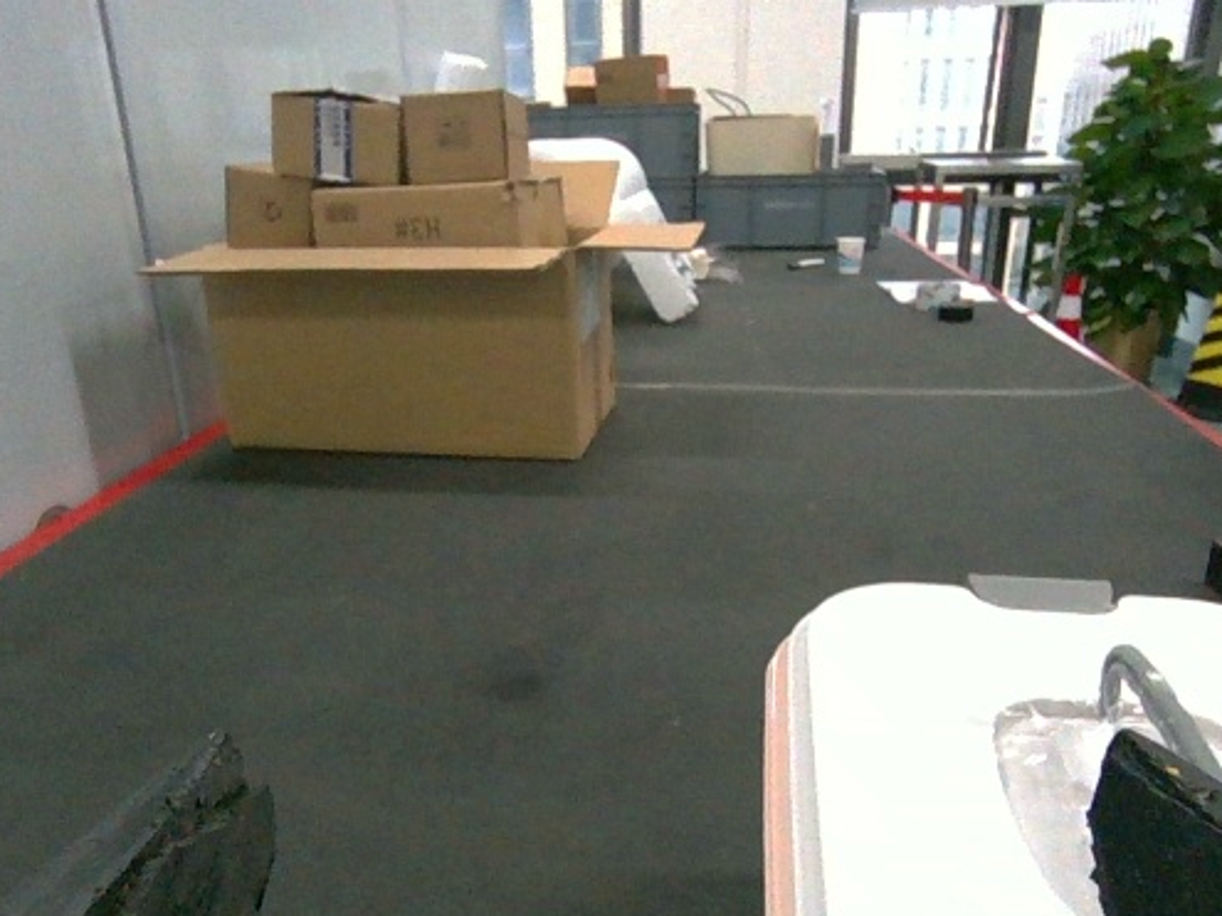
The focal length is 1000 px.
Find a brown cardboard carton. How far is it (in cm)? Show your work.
Position in the image: (329, 134)
Opposite edges: (272, 138), (398, 138)
Size in the image = 398 - 272 = 126 px
True size: about 14.3 cm
Depth = focal length * true size / size in the image = 1000 * 14.3 / 126 = 113.5 cm
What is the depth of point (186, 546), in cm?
99.2
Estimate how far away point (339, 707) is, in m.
0.716
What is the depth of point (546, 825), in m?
0.588
